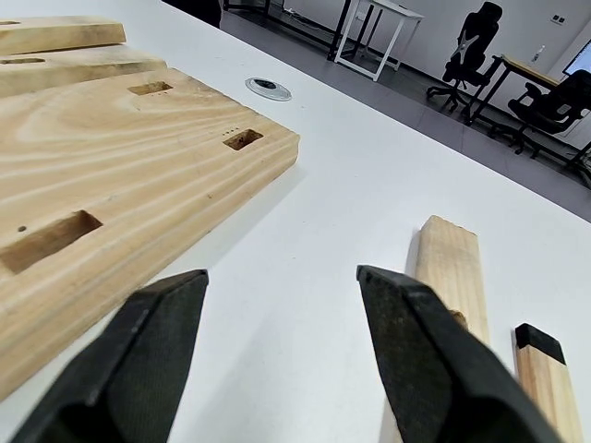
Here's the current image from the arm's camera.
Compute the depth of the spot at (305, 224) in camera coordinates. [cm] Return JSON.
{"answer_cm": 21.4}
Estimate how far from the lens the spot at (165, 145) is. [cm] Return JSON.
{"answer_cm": 18.4}
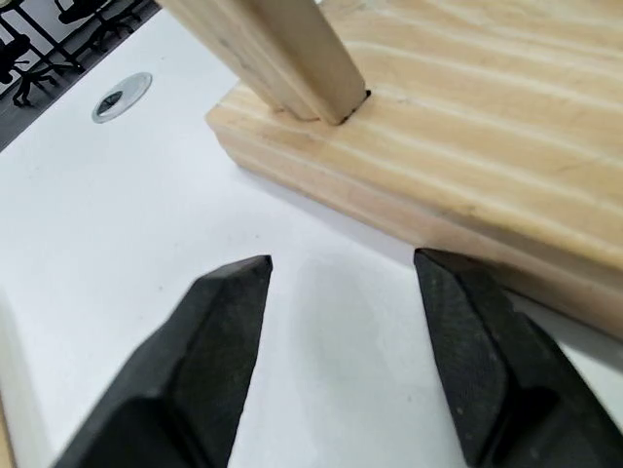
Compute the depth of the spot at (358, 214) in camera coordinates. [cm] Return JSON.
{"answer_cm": 11.4}
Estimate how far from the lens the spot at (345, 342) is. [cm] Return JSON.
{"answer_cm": 9.9}
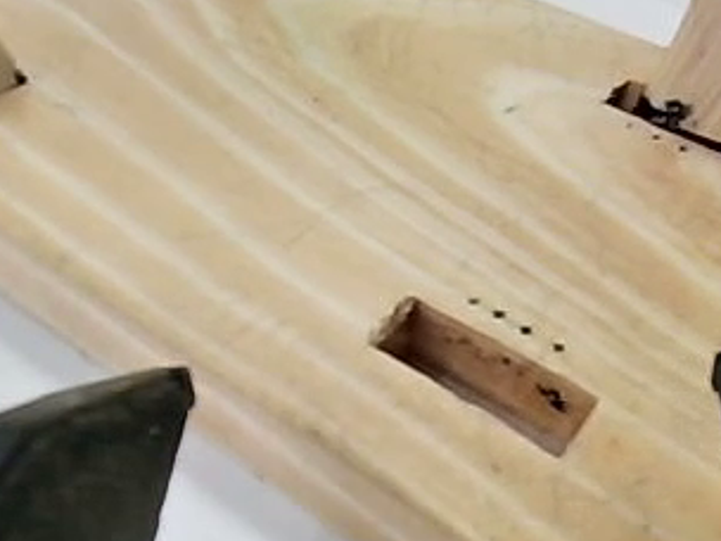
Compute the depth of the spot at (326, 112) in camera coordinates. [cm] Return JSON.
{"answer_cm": 18.4}
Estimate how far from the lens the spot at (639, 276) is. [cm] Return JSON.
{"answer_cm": 14.8}
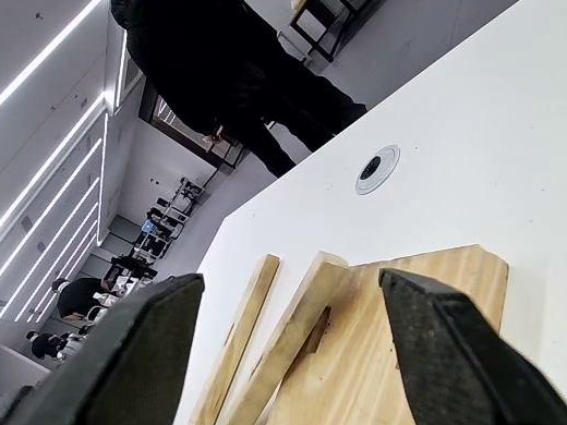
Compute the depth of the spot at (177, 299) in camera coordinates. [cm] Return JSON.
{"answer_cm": 8.3}
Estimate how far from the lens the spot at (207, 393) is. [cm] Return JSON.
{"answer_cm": 36.3}
